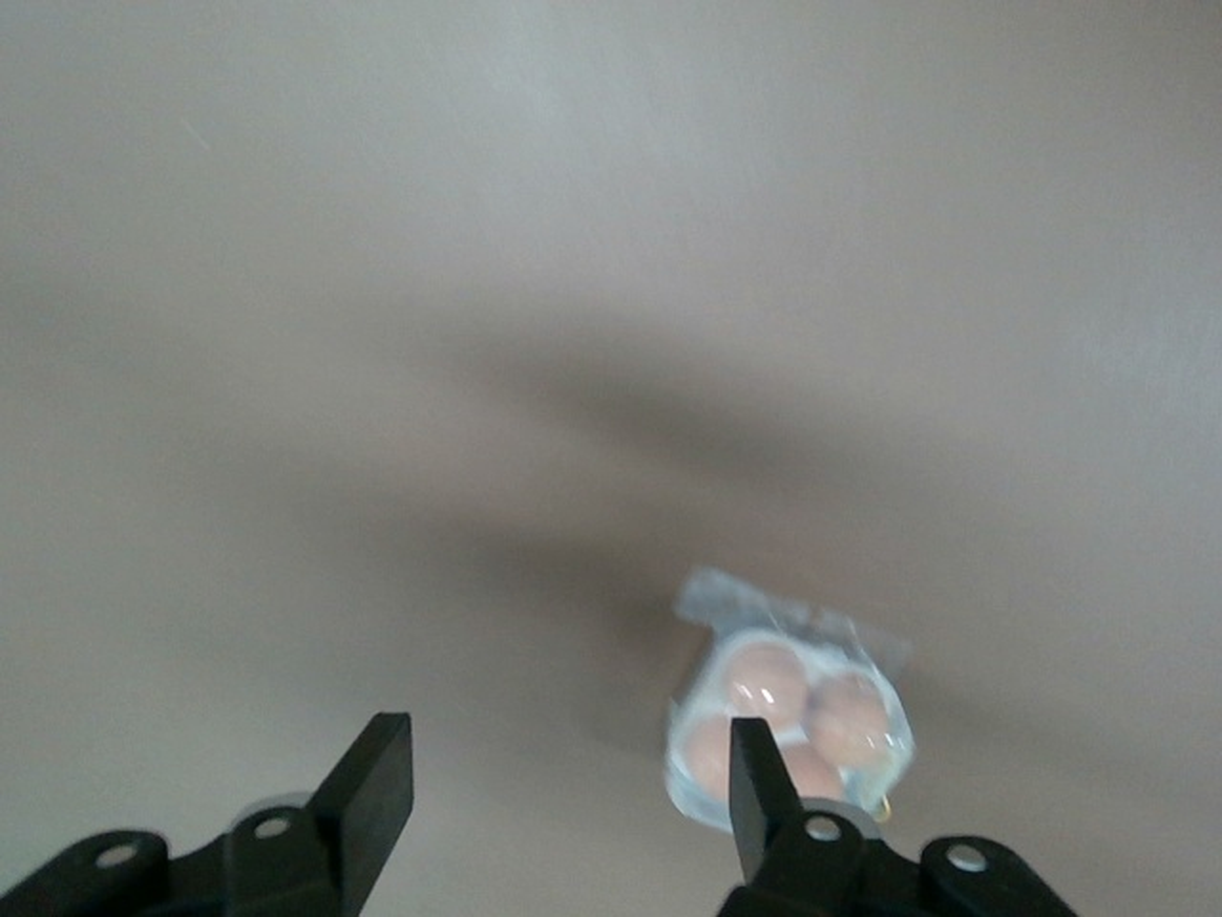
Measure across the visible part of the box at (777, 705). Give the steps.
True size ≈ 12.3 cm
Opposite edges: (673, 697), (905, 715)
Size in pixels = √((905 − 673)² + (715 − 697)²) = 233 px
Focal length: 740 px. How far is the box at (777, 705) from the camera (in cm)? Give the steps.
Distance from the camera = focal length × true size / size in pixels = 740 × 12.3 / 233 = 39.1 cm
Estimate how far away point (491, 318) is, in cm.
35.0
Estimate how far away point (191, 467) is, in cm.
37.1
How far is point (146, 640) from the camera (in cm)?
40.2
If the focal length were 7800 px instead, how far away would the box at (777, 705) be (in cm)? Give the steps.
Distance from the camera = focal length × true size / size in pixels = 7800 × 12.3 / 233 = 411.8 cm
